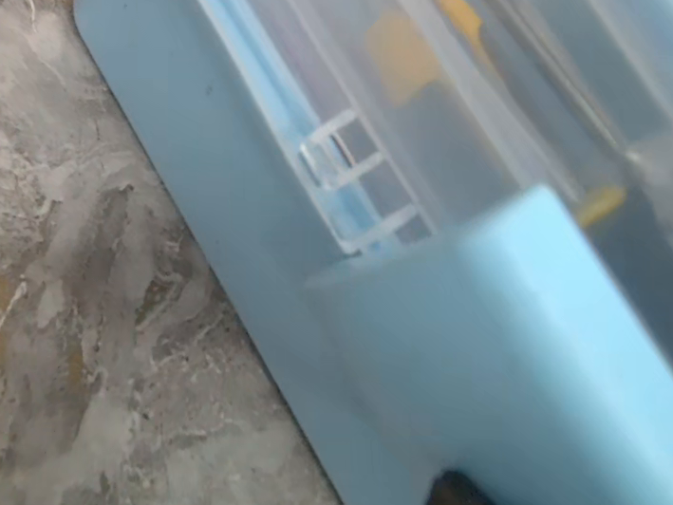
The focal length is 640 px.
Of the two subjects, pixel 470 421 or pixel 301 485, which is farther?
pixel 301 485

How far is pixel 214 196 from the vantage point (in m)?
0.162

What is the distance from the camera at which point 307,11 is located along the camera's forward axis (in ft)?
0.369

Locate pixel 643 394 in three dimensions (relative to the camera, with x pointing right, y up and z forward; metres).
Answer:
(0.032, -0.014, 0.086)

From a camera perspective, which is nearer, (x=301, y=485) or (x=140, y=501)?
(x=140, y=501)

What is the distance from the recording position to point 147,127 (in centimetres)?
17.1

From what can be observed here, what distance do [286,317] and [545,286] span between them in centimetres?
8.8

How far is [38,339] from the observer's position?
0.505 feet

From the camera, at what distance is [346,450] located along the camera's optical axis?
0.572 ft

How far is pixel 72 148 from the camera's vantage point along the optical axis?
170mm

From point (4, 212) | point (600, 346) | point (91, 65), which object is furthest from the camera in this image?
point (91, 65)

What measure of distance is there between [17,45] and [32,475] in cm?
10.9

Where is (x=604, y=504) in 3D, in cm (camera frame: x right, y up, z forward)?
(2.8, -2.6, 8.9)

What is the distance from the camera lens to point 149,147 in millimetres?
175

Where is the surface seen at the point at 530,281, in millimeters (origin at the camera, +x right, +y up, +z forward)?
(21, -2, 85)

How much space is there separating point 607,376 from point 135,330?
11.8 cm

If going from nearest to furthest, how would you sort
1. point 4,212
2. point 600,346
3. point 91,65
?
point 600,346
point 4,212
point 91,65

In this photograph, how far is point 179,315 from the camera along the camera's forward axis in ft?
0.583

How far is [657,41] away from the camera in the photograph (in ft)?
0.322

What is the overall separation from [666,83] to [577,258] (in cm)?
3.0

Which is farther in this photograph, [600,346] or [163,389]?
[163,389]

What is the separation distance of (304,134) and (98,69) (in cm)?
9.5
